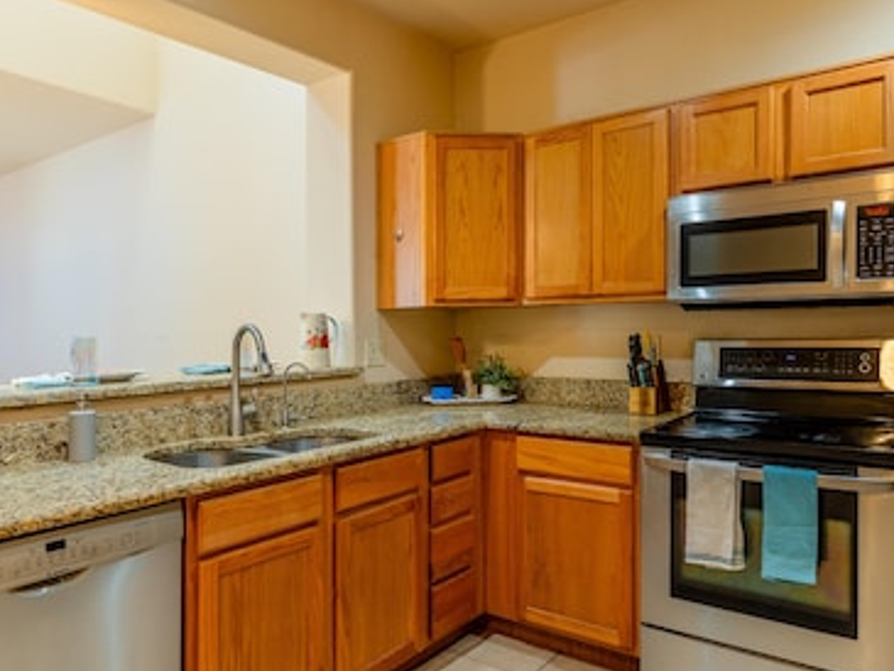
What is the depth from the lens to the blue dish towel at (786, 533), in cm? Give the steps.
Edge pixels: (791, 467), (789, 583)
Physical size across the view: about 34.6 cm
Apparent size = sqrt((791 - 789)^2 + (583 - 467)^2) = 116 px
Focal length: about 690 px
Depth = focal length * physical size / apparent size = 690 * 34.6 / 116 = 205.8 cm
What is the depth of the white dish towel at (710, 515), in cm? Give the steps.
Edge pixels: (716, 459), (715, 569)
Physical size across the view: about 34.7 cm
Apparent size = sqrt((716 - 715)^2 + (569 - 459)^2) = 110 px
Depth = focal length * physical size / apparent size = 690 * 34.7 / 110 = 217.7 cm
